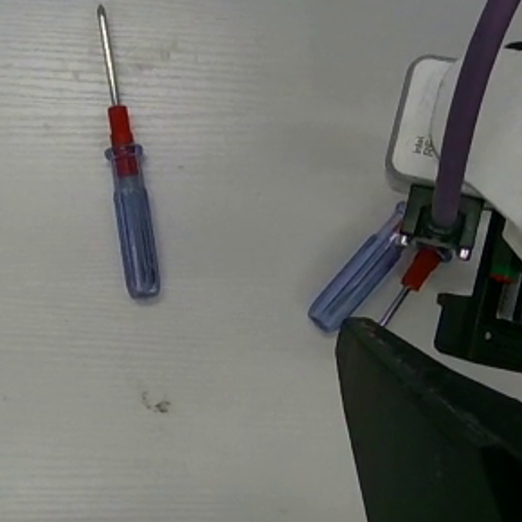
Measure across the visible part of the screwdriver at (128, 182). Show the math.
Actual size ≈ 15.8 cm
Opposite edges: (101, 6), (147, 297)
Apparent size = √((147 - 101)² + (297 - 6)²) = 295 px
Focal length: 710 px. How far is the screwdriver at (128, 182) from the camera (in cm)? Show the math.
Depth = focal length · actual size / apparent size = 710 · 15.8 / 295 = 38.0 cm
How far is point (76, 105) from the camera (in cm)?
38.1
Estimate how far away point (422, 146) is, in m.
0.210
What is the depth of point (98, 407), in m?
0.376
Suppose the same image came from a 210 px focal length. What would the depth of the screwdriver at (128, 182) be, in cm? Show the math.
Depth = focal length · actual size / apparent size = 210 · 15.8 / 295 = 11.2 cm
